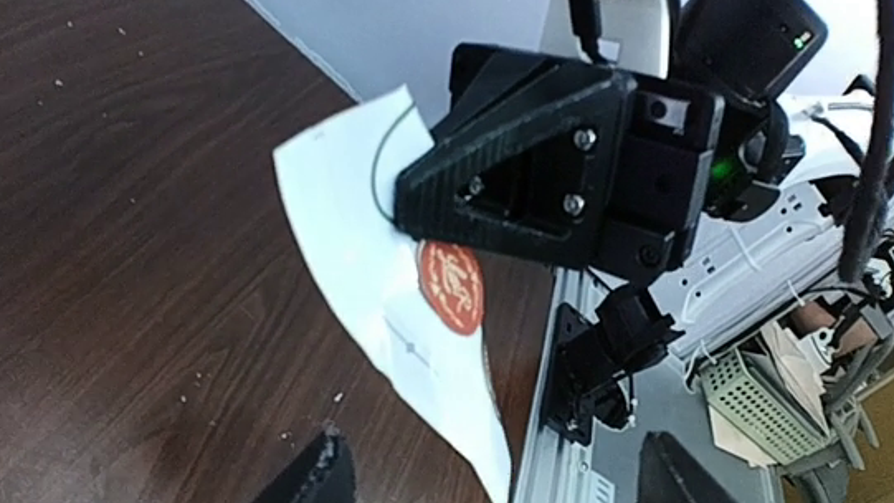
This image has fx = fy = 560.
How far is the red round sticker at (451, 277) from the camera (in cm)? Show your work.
True span ≈ 2.2 cm
Edge pixels: (451, 244), (451, 328)
Span in the image = 328 - 244 = 84 px
Distance from the camera = focal length × true span / span in the image = 560 × 2.2 / 84 = 14.7 cm
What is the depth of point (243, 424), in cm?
32.7
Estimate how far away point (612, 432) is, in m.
0.588
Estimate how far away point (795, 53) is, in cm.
21.4
